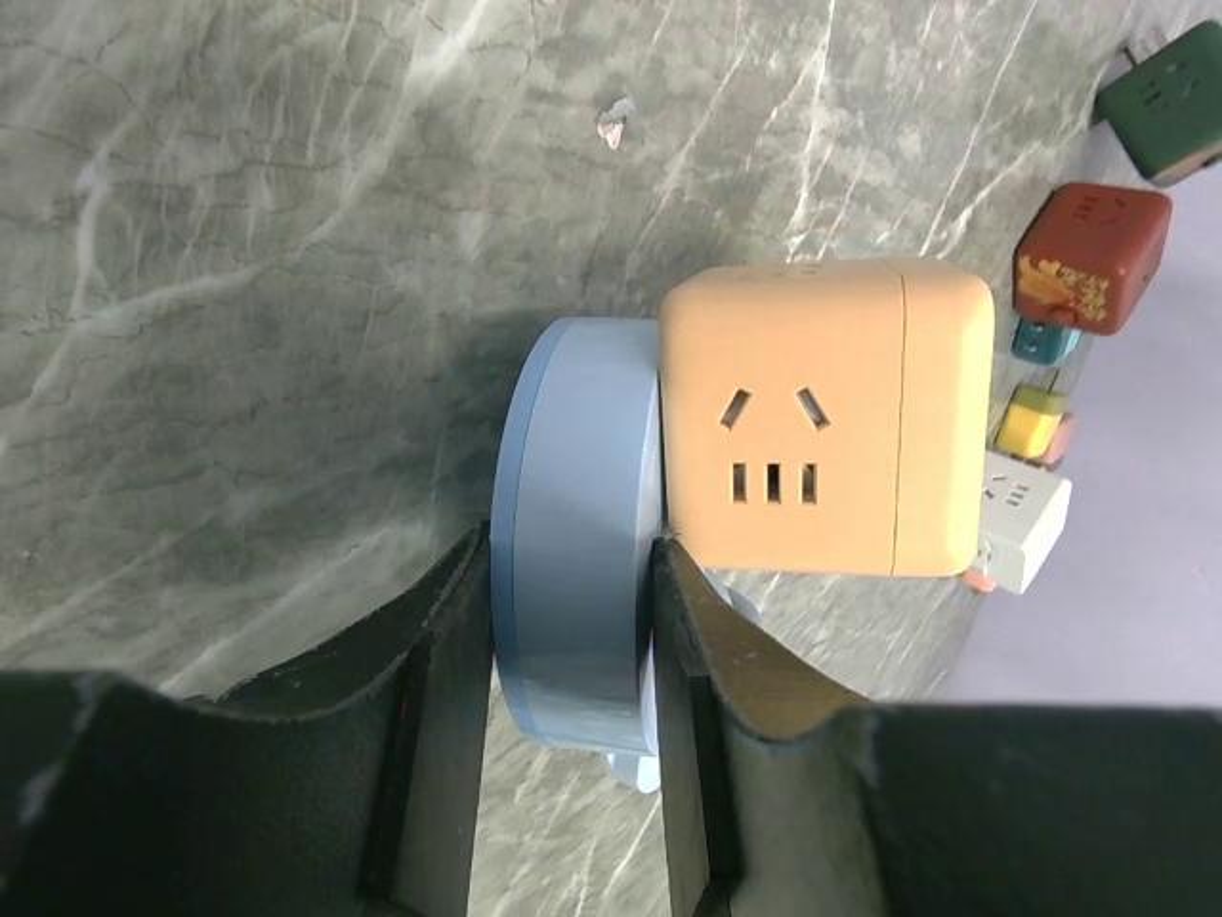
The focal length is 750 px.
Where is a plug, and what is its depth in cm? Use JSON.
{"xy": [573, 535], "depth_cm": 13.2}
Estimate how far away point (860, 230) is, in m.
0.283
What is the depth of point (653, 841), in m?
0.361
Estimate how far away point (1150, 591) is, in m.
0.625
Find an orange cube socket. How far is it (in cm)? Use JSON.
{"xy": [825, 421], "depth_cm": 13.5}
